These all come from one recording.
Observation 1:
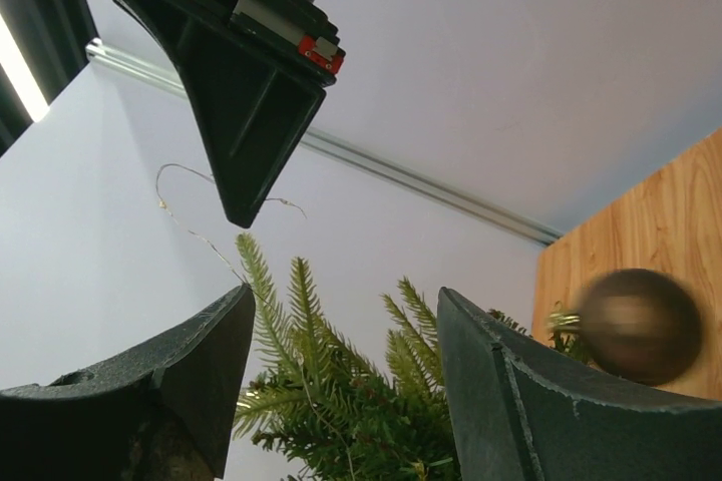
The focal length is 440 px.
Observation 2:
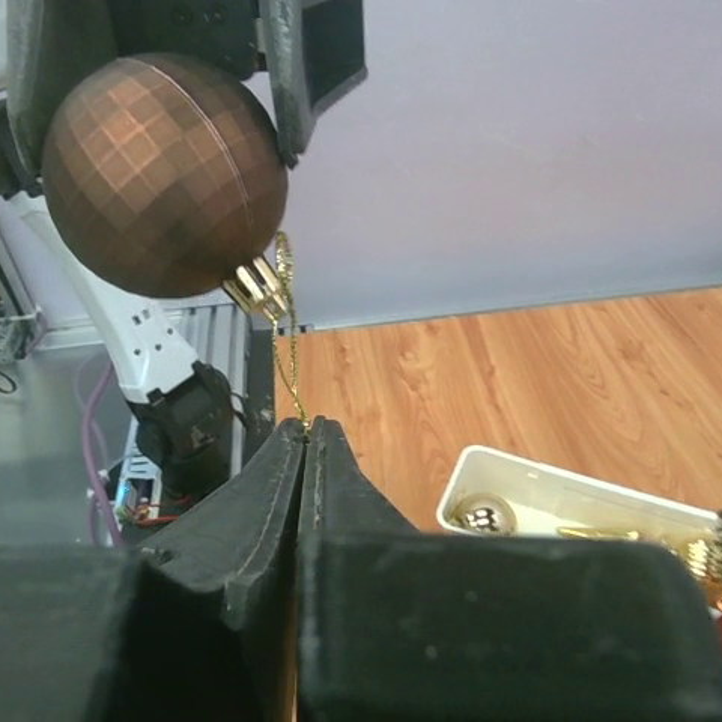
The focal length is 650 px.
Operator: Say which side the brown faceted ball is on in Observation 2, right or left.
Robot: left
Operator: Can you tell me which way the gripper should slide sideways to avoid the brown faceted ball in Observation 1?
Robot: left
